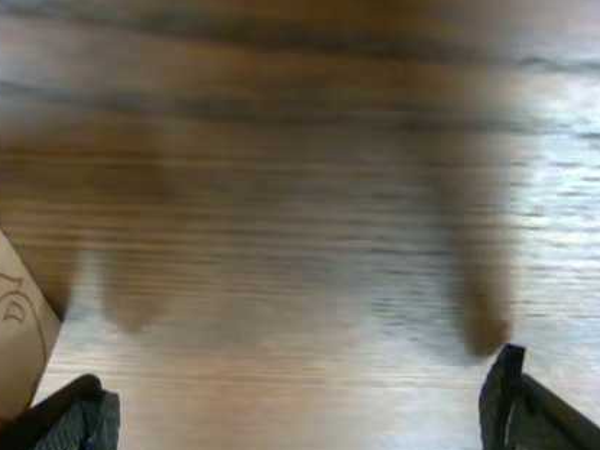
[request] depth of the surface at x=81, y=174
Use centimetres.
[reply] 6.5 cm.
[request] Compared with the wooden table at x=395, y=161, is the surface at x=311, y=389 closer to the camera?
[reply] No
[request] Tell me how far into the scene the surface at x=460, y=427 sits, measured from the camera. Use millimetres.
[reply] Its depth is about 128 mm.
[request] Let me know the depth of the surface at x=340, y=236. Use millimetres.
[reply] 74 mm or so.
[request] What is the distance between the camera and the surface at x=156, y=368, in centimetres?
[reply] 10.4 cm, roughly.
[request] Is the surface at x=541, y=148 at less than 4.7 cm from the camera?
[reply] No
